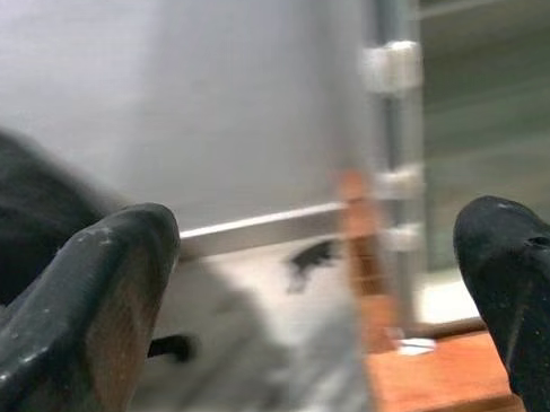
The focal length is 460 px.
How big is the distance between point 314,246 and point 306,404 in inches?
14.83

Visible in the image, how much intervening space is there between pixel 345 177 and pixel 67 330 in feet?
3.165

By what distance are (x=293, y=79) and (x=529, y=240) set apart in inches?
32.37

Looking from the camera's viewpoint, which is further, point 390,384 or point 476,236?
point 390,384

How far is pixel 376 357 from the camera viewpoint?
0.683 meters

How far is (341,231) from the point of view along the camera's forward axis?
1.109m

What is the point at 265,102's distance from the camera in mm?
882

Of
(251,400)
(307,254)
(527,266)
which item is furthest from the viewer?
(307,254)

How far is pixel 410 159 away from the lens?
1.433 feet

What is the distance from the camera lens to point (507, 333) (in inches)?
3.13

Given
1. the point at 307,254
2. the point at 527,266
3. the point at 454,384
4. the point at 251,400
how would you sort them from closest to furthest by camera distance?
the point at 527,266, the point at 454,384, the point at 251,400, the point at 307,254

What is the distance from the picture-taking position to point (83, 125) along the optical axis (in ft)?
2.932

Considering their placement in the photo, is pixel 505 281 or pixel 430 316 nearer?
pixel 505 281

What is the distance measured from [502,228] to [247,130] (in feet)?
2.811

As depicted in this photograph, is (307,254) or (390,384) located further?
(307,254)

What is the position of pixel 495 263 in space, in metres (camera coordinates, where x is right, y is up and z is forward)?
(0.040, -0.010, 0.081)

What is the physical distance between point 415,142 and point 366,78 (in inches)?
2.88

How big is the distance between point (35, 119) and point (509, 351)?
3.152 ft

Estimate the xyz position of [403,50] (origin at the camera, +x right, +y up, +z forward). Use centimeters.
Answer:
(10.5, 12.8, 36.9)

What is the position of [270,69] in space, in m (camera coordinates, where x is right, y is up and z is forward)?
(-0.008, 0.253, 0.845)

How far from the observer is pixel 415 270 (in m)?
0.570

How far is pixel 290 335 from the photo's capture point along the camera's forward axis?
37.56 inches

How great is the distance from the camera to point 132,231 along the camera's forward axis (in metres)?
0.076
